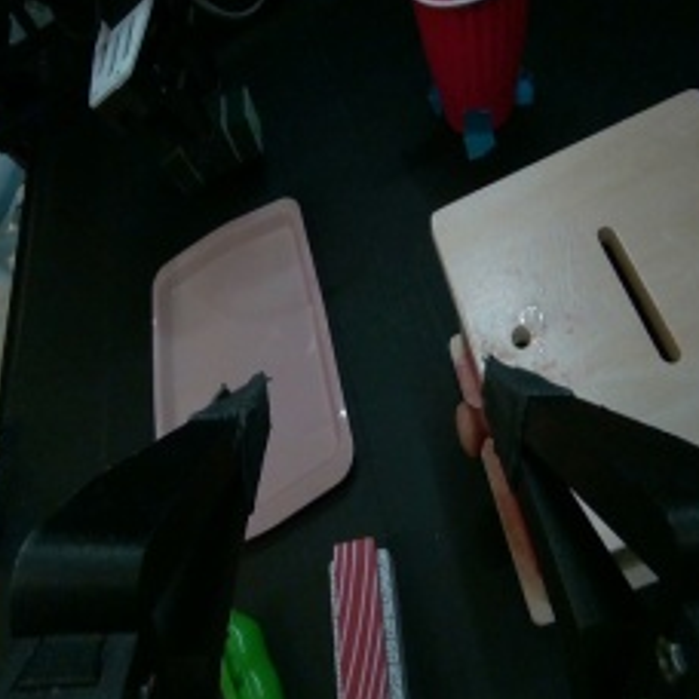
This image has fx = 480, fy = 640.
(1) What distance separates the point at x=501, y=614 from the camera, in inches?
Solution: The camera is 10.1 in from the point at x=501, y=614.
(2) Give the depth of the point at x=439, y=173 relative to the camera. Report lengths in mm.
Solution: 391 mm, roughly.
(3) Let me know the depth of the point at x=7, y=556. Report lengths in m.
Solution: 0.391 m.
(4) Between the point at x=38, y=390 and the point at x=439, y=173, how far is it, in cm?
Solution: Approximately 40.0 cm.
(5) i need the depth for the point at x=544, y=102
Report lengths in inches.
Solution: Around 15.1 in.
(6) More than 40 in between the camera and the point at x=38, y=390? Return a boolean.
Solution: False
